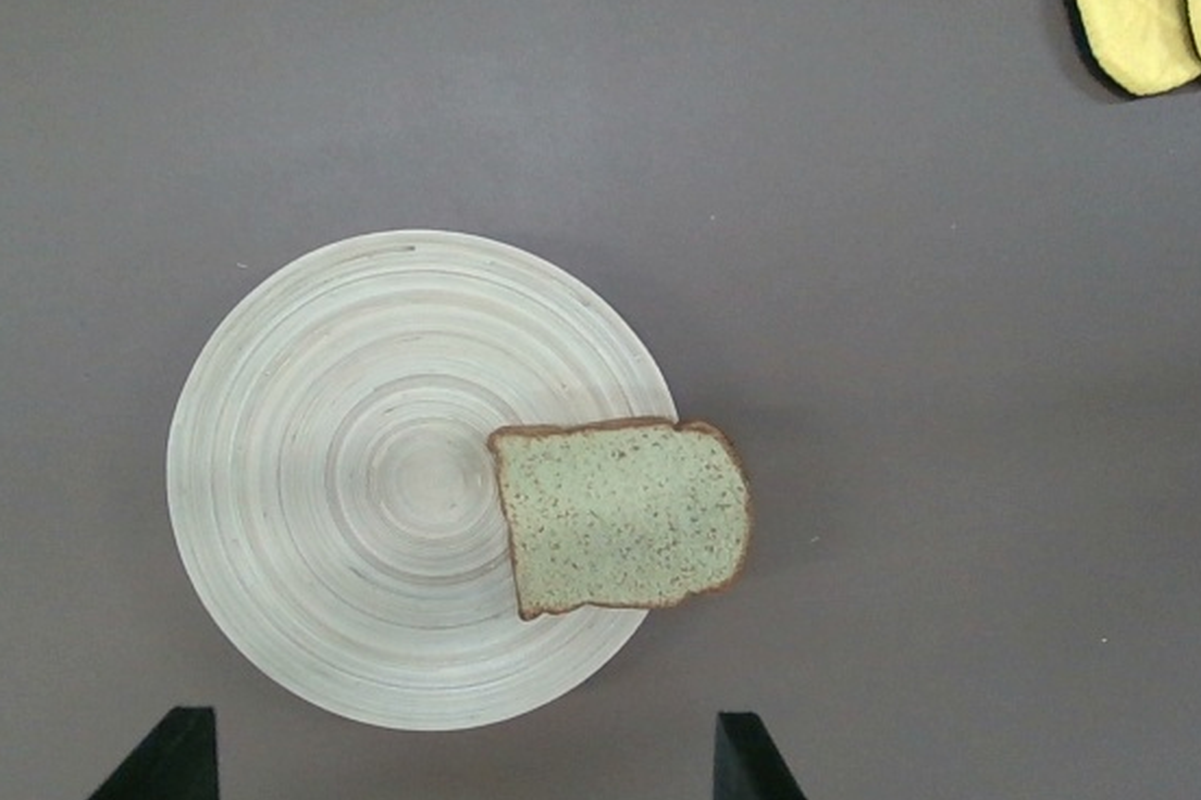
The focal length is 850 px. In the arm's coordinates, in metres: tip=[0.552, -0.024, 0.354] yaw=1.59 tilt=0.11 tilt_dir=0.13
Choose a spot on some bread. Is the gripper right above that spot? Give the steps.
Bread: at (629, 514)
Going straight down, the gripper lands at: (497, 402)
Error right in the image: about 0.074 m
Error up in the image: about -0.058 m
Image right, in the arm's axes = (cos(yaw), sin(yaw)) = (cos(1.59), sin(1.59)) = (-0.019, 1.000)
Image up, in the arm's axes = (-sin(yaw), cos(yaw)) = (-1.000, -0.019)
Move = error right * image right + error up * image up = 0.074 * (-0.019, 1.000) + (-0.058) * (-1.000, -0.019) = (0.057, 0.075) m
Goal = tip + move = (0.552, -0.024) + (0.057, 0.075) = (0.609, 0.051) m
Length of the move = sqrt(0.057^2 + 0.075^2) = 0.094 m
Lined up (within 0.02 m)? 0.094 >= 0.02, so no
